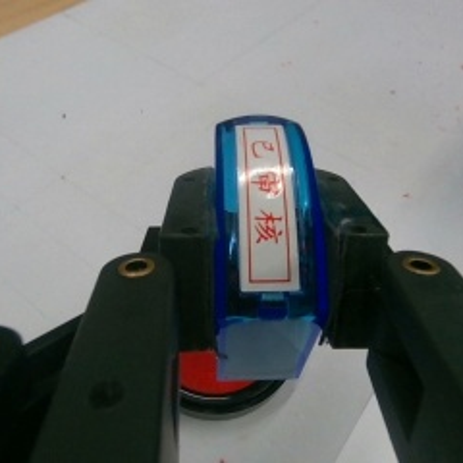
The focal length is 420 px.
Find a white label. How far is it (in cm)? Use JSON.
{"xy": [267, 222], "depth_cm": 8.6}
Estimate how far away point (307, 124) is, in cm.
27.6
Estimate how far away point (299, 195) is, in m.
0.09
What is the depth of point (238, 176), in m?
0.09
